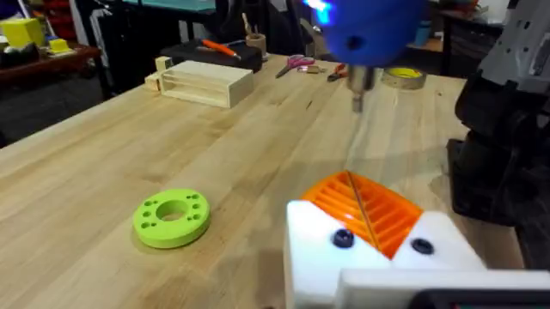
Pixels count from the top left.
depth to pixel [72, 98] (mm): 2812
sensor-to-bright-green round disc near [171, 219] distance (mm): 388
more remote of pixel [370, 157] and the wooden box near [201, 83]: wooden box near [201, 83]
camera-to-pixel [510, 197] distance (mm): 421
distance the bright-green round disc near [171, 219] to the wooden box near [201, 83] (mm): 385
